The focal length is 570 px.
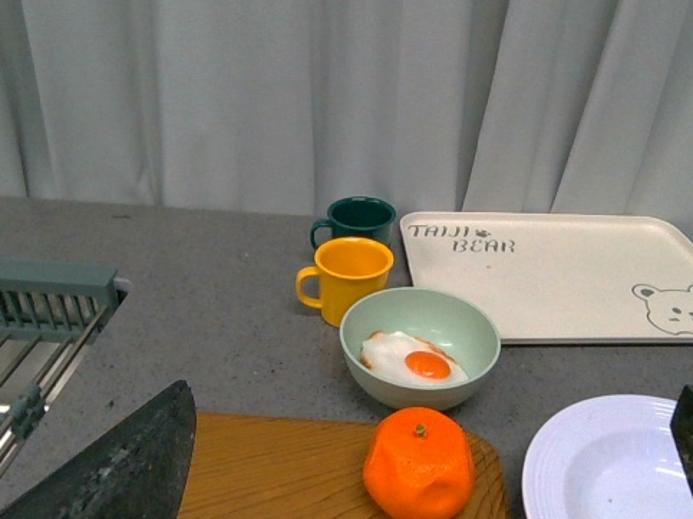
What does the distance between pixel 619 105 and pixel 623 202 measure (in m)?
0.14

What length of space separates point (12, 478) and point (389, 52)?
0.56 m

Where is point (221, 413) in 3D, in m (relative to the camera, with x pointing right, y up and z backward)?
(-0.100, -0.124, -0.457)

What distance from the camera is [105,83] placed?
2.412ft

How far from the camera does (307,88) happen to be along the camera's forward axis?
0.71 m

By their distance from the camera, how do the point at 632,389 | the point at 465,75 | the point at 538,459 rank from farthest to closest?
the point at 465,75
the point at 632,389
the point at 538,459

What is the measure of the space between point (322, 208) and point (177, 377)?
35.5 centimetres

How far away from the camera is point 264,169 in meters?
0.77

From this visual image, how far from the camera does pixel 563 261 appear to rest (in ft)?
2.27

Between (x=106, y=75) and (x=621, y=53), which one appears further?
(x=106, y=75)

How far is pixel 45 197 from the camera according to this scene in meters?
0.84

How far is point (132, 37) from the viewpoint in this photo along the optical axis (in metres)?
0.72

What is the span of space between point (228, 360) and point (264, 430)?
0.358 ft

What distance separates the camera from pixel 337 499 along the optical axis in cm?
38.6

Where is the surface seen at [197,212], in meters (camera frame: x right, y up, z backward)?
(-0.202, 0.063, -0.798)

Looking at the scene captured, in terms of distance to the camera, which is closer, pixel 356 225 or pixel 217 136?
pixel 356 225

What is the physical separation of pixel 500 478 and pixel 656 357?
0.25 m

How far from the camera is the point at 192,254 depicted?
2.297 ft

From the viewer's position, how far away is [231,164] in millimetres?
766

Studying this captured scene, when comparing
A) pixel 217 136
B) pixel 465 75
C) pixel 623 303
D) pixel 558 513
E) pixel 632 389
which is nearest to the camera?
pixel 558 513

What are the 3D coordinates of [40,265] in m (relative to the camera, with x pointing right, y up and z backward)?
(-0.342, -0.008, -0.656)

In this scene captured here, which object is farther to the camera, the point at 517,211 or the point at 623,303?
the point at 517,211

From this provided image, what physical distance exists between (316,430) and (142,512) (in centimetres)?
37.1
